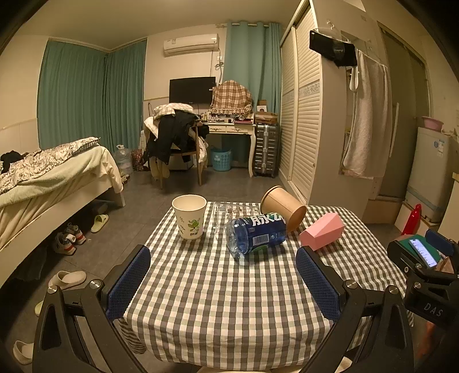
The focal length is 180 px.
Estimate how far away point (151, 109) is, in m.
2.567
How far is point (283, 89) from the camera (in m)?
2.084
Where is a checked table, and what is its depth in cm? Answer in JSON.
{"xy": [218, 301], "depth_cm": 23.2}
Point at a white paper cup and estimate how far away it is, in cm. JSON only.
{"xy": [189, 220], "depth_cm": 34.3}
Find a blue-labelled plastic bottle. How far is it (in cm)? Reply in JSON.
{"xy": [255, 235], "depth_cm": 30.6}
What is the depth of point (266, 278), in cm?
27.3
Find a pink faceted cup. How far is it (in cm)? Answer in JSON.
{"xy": [323, 231], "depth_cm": 31.0}
